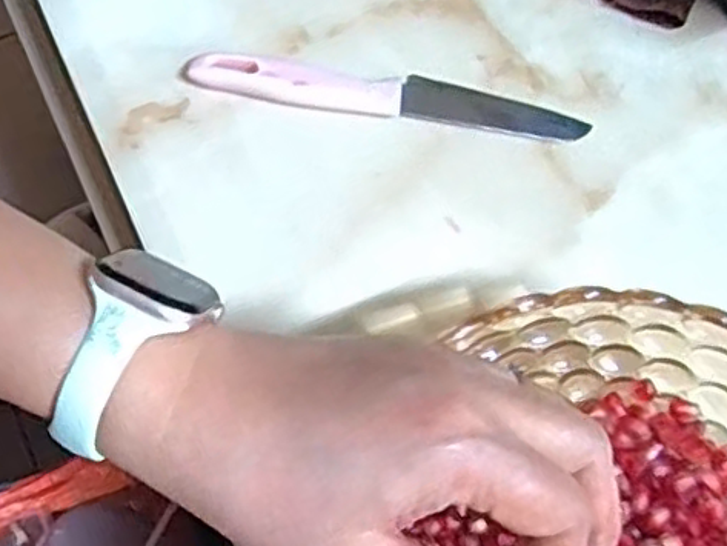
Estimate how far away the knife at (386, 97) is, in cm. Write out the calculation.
Opposite edges: (182, 69), (585, 122)
Physical size across the view ≈ 19.9 cm
Apparent size = √((585 - 182)² + (122 - 69)²) = 406 px
Focal length ≈ 870 px
Distance = focal length × physical size / apparent size = 870 × 19.9 / 406 = 42.6 cm
